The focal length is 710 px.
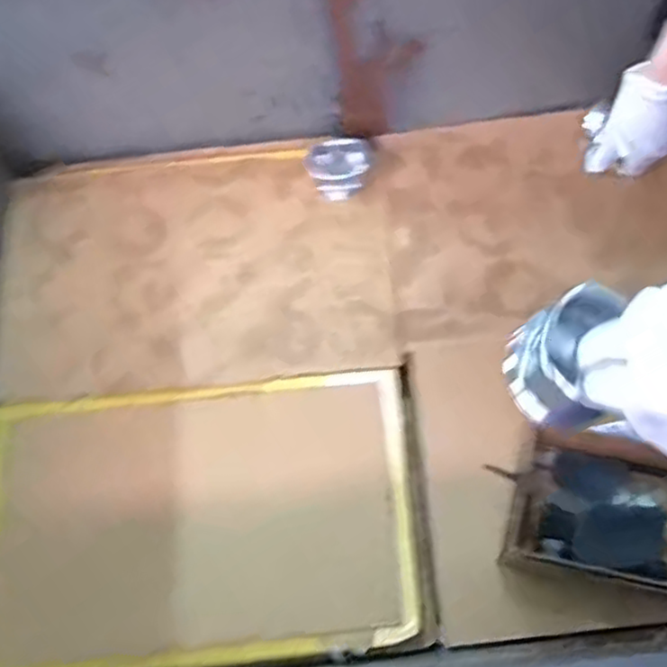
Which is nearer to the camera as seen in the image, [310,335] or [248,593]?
[248,593]

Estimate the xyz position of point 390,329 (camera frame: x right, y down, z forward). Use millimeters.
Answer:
(71, -4, 878)

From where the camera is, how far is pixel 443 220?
3.004ft

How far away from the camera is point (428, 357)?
85.7 centimetres

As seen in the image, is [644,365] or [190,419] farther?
[190,419]

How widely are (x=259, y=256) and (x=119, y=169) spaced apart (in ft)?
0.707

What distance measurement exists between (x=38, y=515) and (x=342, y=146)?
0.579 meters

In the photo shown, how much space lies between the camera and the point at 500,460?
81.7 cm

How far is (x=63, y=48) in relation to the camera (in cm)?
87.6

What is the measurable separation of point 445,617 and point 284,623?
181 mm

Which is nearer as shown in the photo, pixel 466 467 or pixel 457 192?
pixel 466 467

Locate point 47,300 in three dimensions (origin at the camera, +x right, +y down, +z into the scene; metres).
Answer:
(-0.361, -0.040, 0.940)

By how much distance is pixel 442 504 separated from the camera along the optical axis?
803 millimetres

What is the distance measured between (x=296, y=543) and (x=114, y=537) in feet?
0.656

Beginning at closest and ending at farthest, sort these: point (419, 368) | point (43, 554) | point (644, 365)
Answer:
point (644, 365), point (43, 554), point (419, 368)

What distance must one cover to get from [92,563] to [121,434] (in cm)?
14.3

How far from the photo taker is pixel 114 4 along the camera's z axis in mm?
847

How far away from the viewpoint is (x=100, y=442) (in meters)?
0.809

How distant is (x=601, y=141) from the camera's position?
76.9 cm

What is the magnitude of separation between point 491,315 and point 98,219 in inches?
20.45

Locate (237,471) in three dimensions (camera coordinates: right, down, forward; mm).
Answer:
(-112, 163, 836)

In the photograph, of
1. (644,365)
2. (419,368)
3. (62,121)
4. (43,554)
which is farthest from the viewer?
(62,121)

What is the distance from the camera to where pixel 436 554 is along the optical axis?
2.581ft
